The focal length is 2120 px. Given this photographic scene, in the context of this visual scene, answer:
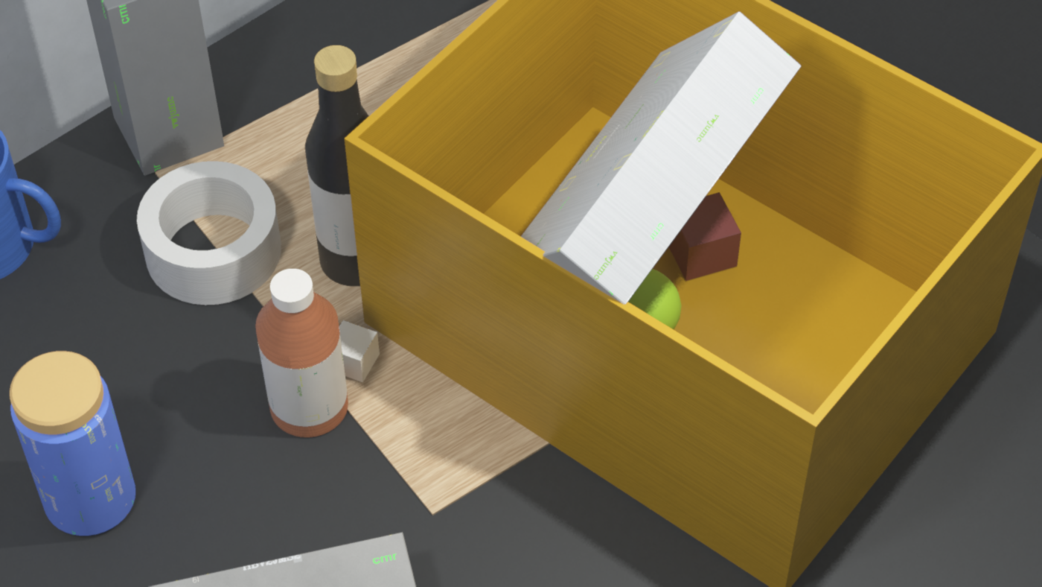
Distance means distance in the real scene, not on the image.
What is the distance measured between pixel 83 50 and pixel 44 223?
322 mm

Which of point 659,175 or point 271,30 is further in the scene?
point 271,30

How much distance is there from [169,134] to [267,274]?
153mm

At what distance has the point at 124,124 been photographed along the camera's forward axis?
1.768 metres

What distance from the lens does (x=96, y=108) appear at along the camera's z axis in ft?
6.824

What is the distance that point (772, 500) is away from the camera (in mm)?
1451

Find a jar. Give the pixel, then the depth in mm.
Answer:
(72, 442), 1465 mm

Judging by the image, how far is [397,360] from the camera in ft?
5.441

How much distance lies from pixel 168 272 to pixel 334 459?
20.8 centimetres

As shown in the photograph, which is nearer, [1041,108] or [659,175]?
[659,175]

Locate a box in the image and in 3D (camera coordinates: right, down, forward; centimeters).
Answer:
(661,155), at (9.5, -9.3, 143.0)

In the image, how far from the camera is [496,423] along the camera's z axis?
63.85 inches

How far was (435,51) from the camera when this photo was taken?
186.0cm

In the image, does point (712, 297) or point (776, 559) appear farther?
point (712, 297)

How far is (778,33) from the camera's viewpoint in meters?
1.595

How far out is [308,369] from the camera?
60.85 inches

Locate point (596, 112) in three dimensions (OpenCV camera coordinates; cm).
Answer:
(6.5, -15.5, 181.2)

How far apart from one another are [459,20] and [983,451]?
611 mm

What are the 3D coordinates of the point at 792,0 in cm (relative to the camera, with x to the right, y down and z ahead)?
(40.2, -43.4, 313.7)
